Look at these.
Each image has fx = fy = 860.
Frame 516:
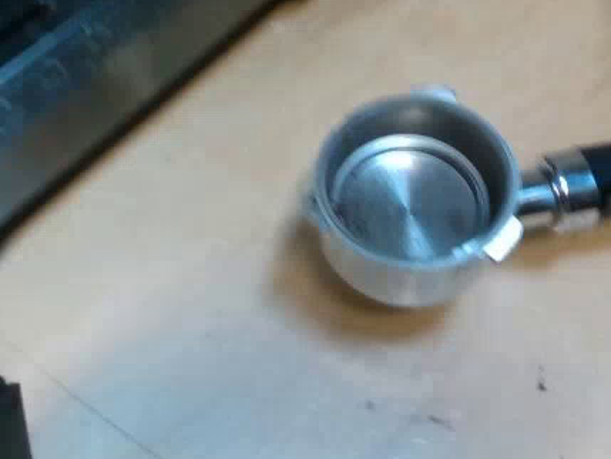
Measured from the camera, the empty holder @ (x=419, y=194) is eleven inches away.
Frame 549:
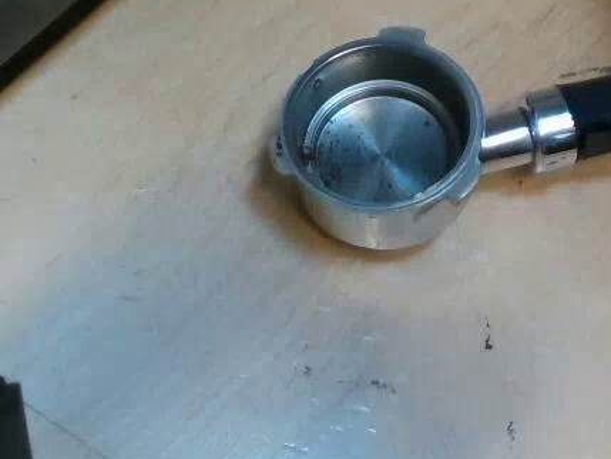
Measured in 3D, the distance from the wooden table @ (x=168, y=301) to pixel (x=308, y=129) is three inches.
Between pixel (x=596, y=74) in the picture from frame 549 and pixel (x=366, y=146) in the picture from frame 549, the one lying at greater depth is pixel (x=596, y=74) in the picture from frame 549.
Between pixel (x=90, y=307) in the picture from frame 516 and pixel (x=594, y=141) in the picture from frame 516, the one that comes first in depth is pixel (x=90, y=307) in the picture from frame 516.
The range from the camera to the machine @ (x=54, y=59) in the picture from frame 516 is eleven inches.
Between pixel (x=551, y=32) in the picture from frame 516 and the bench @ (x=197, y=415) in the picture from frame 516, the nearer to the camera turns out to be the bench @ (x=197, y=415) in the picture from frame 516.
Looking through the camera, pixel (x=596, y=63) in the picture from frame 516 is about fourteen inches away.
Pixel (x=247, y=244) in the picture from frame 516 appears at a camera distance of twelve inches.
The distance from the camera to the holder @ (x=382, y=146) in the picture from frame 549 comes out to eleven inches.
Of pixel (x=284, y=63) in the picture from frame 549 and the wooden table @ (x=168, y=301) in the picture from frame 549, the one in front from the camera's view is the wooden table @ (x=168, y=301) in the picture from frame 549.
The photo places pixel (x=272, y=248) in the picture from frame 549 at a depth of eleven inches.
